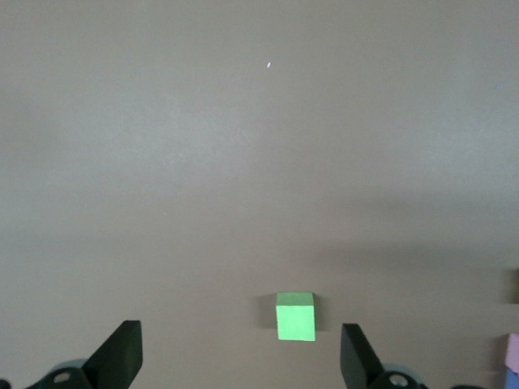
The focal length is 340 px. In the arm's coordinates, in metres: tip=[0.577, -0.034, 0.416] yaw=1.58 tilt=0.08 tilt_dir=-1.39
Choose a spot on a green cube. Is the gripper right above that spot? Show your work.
Green cube: pixel (294, 305)
Spot straight below the gripper: (277, 224)
Gap right in the picture ~ 0.027 m
Gap up in the picture ~ -0.124 m
Picture right, in the arm's axes = (cos(yaw), sin(yaw)) = (cos(1.58), sin(1.58)) = (-0.009, 1.000)
Picture up, in the arm's axes = (-sin(yaw), cos(yaw)) = (-1.000, -0.009)
Move = gap right * picture right + gap up * picture up = 0.027 * (-0.009, 1.000) + (-0.124) * (-1.000, -0.009) = (0.124, 0.028) m
New position = tip + move = (0.577, -0.034) + (0.124, 0.028) = (0.701, -0.006) m
Length of the move = sqrt(0.124**2 + 0.028**2) = 0.127 m
Lined up (within 0.02 m)? 0.127 >= 0.02, so no
